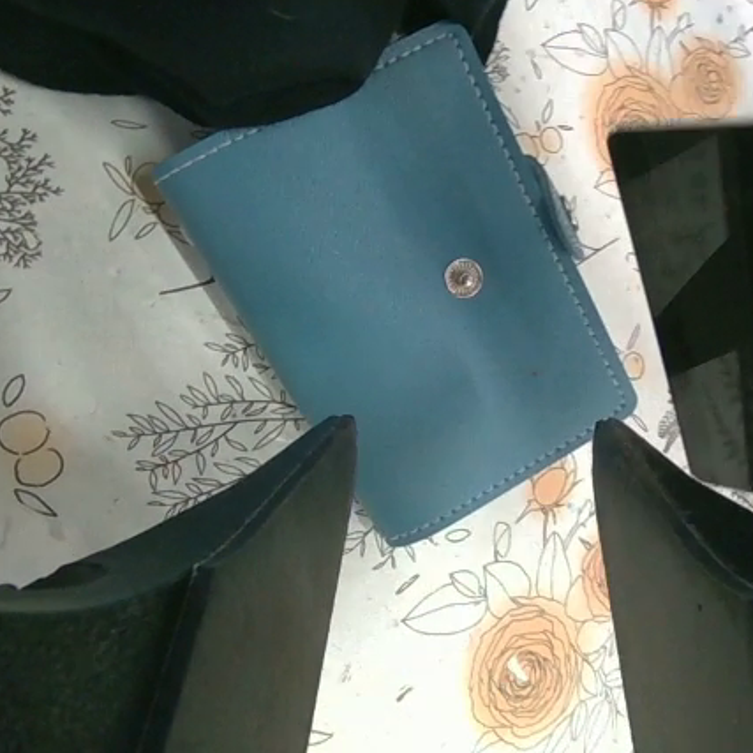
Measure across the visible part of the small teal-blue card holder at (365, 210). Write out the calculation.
Physical size: about 7.4 cm
Edges: (271, 362), (557, 204)
Size in the image = sqrt((557 - 271)^2 + (362 - 204)^2) = 327 px
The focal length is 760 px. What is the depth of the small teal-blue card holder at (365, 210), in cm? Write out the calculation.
Depth = focal length * physical size / size in the image = 760 * 7.4 / 327 = 17.2 cm
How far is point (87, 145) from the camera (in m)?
0.165
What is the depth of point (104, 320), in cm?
16.5
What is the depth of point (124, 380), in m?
0.167
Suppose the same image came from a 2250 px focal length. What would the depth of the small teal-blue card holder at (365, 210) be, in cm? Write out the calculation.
Depth = focal length * physical size / size in the image = 2250 * 7.4 / 327 = 50.9 cm
